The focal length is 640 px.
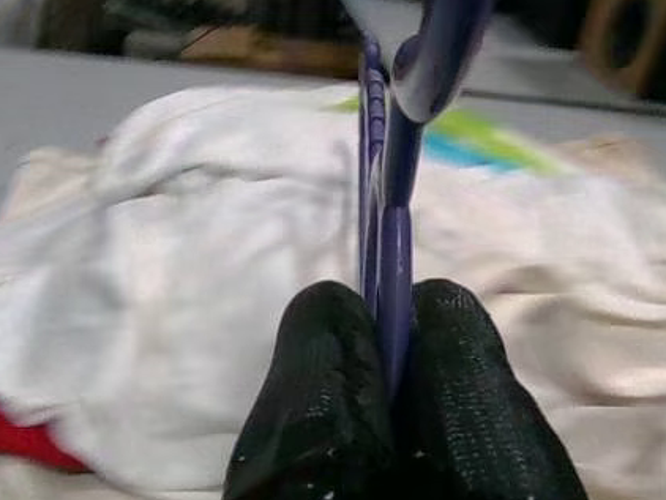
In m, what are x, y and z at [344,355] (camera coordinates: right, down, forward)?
(0.001, 0.012, 0.073)

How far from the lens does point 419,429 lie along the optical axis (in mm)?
66

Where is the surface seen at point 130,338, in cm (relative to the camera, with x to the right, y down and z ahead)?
(-7.7, 3.4, 24.4)

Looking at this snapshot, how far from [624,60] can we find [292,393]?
3.351ft

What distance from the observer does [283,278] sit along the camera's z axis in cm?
24.7

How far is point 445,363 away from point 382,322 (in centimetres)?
1.2

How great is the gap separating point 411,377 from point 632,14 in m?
1.029

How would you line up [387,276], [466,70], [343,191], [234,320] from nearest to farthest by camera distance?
[466,70] < [387,276] < [234,320] < [343,191]

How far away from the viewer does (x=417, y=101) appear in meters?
0.065

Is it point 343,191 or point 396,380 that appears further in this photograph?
point 343,191

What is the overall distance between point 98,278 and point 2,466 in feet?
0.257

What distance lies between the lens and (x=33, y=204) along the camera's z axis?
419 millimetres

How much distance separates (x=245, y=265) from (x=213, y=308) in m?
0.021

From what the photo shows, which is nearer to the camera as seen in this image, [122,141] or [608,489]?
[608,489]

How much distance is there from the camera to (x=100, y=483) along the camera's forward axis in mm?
231

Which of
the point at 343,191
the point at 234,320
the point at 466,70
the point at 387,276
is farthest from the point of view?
the point at 343,191

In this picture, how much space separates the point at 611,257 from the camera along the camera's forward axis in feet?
0.992

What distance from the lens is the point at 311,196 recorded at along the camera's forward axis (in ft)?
0.941

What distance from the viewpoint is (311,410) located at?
0.064 metres

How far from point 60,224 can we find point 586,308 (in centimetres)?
28.6

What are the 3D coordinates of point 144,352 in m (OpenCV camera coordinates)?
(-0.070, 0.039, 0.240)

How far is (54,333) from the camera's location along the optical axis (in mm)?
268

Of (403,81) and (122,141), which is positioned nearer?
(403,81)
